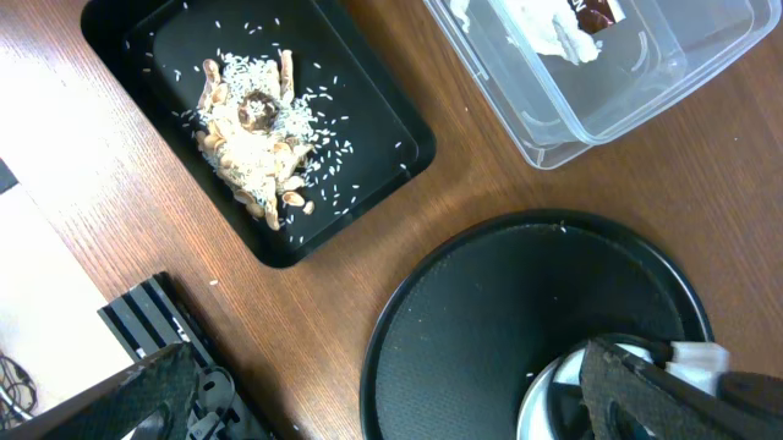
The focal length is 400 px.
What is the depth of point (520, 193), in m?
0.397
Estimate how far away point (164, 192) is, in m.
0.371
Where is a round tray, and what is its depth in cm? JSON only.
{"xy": [547, 279], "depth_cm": 40.2}
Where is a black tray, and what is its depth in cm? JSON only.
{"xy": [131, 28], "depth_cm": 35.6}
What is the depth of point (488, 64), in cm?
38.0
